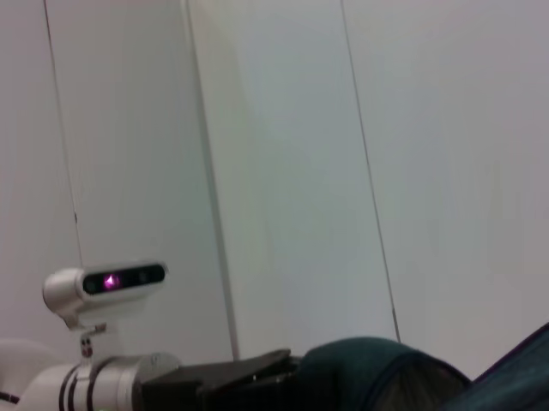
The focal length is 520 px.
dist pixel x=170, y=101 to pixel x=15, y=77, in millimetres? roughly 372 millimetres
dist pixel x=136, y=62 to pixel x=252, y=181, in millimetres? roughly 518 millimetres
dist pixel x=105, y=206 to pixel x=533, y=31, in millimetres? roughly 1112 millimetres
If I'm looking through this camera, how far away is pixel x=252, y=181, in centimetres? Close to 111.0 centimetres.
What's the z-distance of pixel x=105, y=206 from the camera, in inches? It's about 52.5 inches away.
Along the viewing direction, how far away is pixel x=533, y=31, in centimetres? Approximately 45.8 centimetres.
